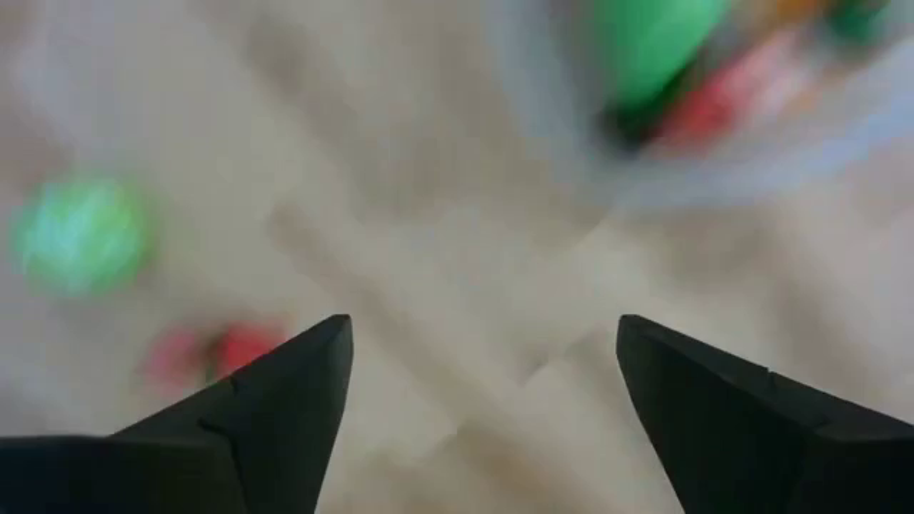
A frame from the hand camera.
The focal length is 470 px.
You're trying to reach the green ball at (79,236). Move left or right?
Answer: Left.
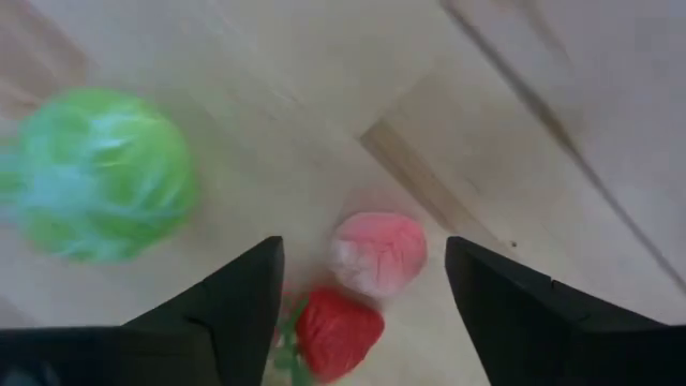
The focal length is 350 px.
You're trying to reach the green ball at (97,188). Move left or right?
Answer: Left.
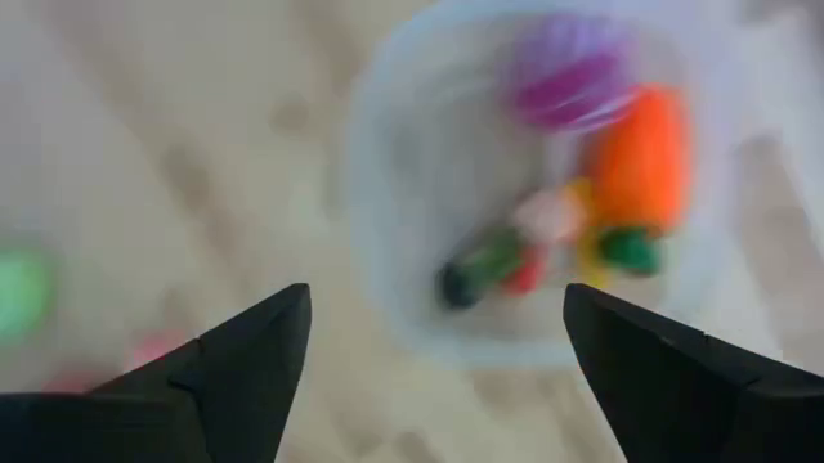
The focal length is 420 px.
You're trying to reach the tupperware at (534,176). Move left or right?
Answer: Right.
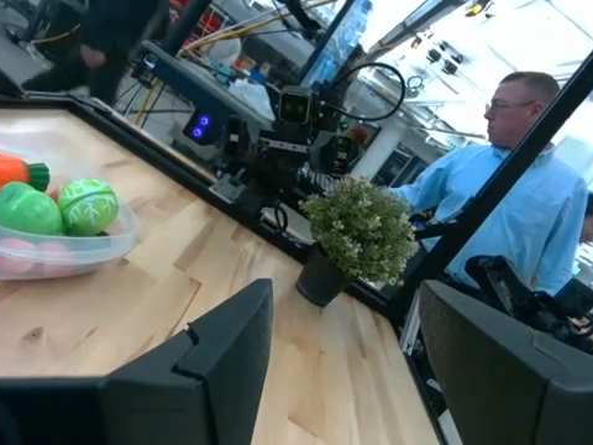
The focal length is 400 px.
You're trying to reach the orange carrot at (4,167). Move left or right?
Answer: Left.
